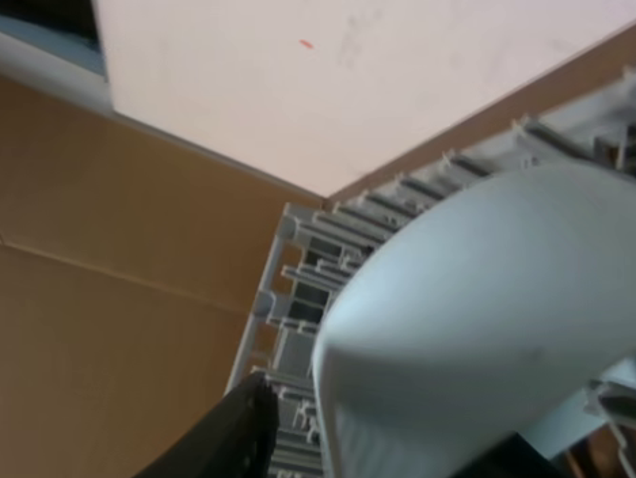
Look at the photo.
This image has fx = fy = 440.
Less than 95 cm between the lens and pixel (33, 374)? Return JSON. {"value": true}
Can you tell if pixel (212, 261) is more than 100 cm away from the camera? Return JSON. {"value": false}
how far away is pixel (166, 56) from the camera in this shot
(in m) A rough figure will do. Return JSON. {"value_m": 0.47}
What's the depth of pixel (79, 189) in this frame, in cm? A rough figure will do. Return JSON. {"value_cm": 62}
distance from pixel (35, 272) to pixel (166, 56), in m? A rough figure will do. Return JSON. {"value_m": 0.34}
